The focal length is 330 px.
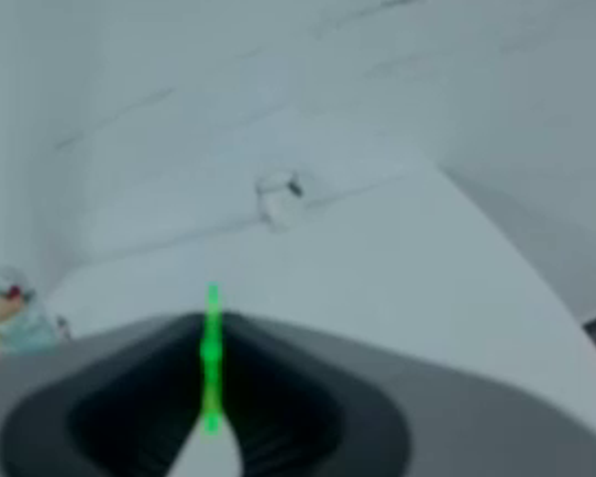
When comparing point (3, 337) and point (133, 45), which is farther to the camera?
point (133, 45)

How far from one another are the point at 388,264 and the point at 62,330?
1.437ft

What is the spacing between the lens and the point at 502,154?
59.1cm

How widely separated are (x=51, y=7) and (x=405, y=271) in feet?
2.437

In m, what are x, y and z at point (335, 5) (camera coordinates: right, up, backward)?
(0.075, 0.352, -0.441)

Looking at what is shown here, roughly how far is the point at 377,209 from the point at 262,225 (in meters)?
0.215

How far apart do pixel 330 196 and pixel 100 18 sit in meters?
0.543

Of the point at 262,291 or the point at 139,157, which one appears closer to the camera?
the point at 262,291

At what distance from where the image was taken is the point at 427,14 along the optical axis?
0.450m

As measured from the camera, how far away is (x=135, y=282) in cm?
63.1

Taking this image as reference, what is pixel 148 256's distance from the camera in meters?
0.697

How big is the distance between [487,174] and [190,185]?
571 mm

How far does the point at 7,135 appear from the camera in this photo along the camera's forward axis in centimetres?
54.9

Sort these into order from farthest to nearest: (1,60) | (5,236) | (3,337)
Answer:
(5,236), (1,60), (3,337)

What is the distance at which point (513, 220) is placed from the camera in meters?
0.670

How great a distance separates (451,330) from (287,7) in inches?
19.32

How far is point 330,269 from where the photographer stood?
50.4 centimetres

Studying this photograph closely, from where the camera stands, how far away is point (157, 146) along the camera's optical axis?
1.881 feet

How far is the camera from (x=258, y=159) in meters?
0.592

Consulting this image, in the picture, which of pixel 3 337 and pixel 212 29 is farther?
pixel 212 29

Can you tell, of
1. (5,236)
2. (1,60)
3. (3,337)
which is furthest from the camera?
(5,236)

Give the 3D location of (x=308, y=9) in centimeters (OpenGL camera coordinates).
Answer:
(3.3, 34.8, -44.3)

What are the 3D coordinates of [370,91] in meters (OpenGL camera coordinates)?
(0.129, 0.237, -0.523)
